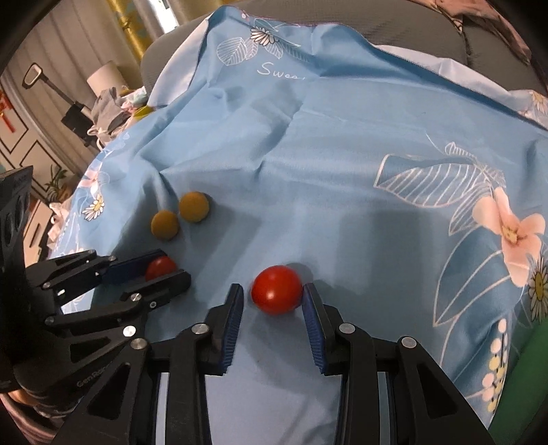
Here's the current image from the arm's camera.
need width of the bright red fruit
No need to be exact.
About 29 mm, judging by the image.
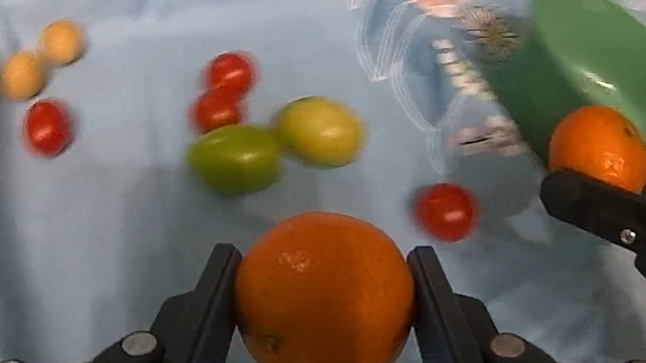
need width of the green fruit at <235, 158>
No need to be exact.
About 45 mm, judging by the image.
